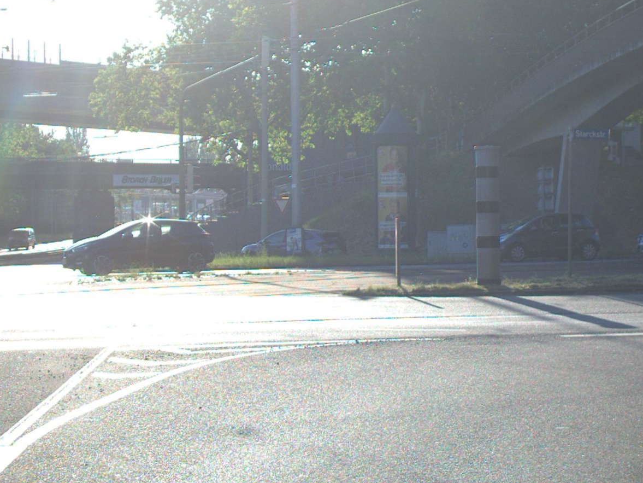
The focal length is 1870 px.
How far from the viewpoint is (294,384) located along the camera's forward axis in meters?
16.3

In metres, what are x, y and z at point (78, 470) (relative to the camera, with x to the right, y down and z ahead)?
(-1.41, 1.33, 10.90)

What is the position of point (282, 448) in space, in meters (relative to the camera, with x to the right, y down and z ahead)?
(-0.26, 1.35, 12.34)

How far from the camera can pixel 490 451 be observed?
12014 mm

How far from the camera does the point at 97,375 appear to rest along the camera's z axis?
679 inches

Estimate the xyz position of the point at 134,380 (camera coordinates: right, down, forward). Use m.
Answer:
(-1.67, 1.23, 16.69)

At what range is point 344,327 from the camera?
2373cm

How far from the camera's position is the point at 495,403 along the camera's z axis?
15.0 m

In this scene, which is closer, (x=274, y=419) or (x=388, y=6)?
(x=274, y=419)

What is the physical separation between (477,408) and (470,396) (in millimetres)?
866

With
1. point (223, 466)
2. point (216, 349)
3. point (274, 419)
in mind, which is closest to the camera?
point (223, 466)

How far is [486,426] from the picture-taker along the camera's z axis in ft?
44.0

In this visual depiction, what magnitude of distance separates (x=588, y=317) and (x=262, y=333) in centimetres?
562

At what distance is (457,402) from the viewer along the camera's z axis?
49.1ft

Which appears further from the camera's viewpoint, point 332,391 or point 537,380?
point 537,380

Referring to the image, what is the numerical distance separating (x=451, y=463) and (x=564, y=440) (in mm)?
1479

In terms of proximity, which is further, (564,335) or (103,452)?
(564,335)

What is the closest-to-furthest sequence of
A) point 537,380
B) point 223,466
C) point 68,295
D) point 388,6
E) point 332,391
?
point 223,466, point 332,391, point 537,380, point 68,295, point 388,6

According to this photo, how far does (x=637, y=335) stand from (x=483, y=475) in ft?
39.4

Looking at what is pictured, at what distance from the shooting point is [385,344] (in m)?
20.9

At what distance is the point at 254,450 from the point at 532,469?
1.80 m

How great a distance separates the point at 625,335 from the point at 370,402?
8.41m

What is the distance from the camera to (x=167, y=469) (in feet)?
36.1
